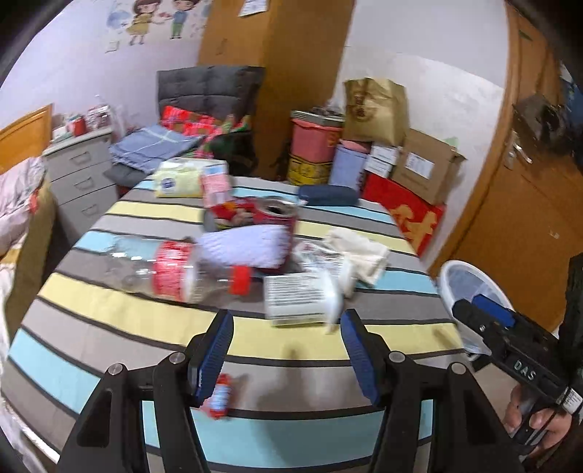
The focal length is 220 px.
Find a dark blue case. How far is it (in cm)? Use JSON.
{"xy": [328, 196], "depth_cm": 44.1}
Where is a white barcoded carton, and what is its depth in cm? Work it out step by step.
Position in the image: (295, 298)
Edge pixels: (264, 301), (343, 299)
Size in the image = sqrt((343 - 264)**2 + (301 - 299)**2) = 79 px
Real size ~ 7.0 cm
Depth = focal length * real size / size in the image = 220 * 7.0 / 79 = 19.5 cm
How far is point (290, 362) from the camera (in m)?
0.186
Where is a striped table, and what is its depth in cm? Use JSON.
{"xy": [109, 309], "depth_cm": 17.6}
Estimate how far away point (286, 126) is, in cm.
101.1
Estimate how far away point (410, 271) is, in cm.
32.9
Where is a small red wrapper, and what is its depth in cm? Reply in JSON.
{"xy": [219, 397], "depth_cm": 13.8}
